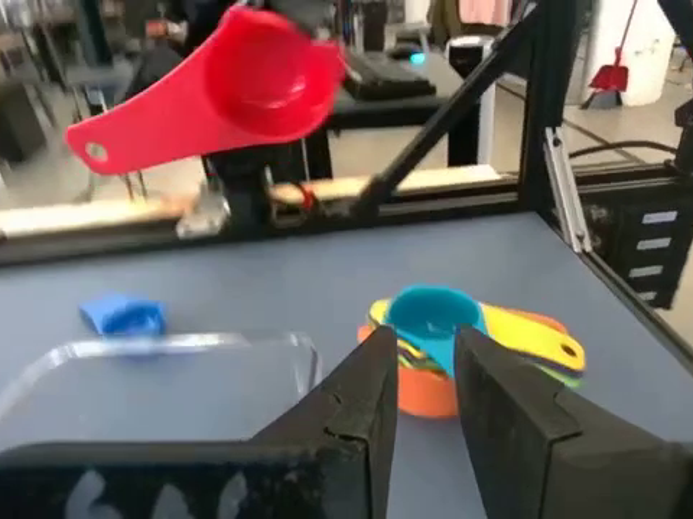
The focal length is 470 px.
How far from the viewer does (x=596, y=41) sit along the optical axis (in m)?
3.437

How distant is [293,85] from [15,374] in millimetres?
358

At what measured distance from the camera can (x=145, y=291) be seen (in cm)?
50.3

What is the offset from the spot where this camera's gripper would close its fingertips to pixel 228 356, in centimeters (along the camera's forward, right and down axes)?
(15.5, -8.3, 3.4)

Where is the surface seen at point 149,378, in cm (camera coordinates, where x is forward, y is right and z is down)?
(26.9, -10.9, 6.7)

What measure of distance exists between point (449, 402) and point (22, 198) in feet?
12.334

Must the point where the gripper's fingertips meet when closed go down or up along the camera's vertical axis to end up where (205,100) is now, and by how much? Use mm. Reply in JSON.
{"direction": "up", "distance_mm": 91}

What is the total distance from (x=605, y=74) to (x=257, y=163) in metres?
3.935

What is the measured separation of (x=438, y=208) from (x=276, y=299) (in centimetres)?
23.5

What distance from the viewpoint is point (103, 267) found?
21.85 inches

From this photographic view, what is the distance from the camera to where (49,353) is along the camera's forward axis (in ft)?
1.391

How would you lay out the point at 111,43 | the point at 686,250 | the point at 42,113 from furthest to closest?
the point at 42,113
the point at 111,43
the point at 686,250

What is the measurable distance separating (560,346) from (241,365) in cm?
19.8

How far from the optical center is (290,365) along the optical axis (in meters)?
0.265

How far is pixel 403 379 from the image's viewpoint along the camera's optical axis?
304mm

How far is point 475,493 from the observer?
10.57 inches

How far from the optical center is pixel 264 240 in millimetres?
577

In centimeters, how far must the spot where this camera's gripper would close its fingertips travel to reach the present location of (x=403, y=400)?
22.1

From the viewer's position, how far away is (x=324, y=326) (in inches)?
16.58

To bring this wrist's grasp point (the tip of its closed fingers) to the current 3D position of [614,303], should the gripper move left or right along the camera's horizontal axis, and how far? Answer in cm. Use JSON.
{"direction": "right", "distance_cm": 22.4}

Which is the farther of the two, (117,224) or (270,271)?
(117,224)

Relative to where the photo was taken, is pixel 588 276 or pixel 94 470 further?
pixel 588 276

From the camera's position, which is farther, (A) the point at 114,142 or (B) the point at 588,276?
(B) the point at 588,276

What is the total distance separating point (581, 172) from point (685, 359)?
0.347 meters

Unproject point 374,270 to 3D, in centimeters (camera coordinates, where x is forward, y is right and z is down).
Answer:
(49.5, 3.1, 1.1)

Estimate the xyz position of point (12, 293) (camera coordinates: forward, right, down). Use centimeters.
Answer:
(52.6, -35.6, 3.6)

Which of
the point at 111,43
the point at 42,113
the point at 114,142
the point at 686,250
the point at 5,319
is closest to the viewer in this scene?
the point at 114,142
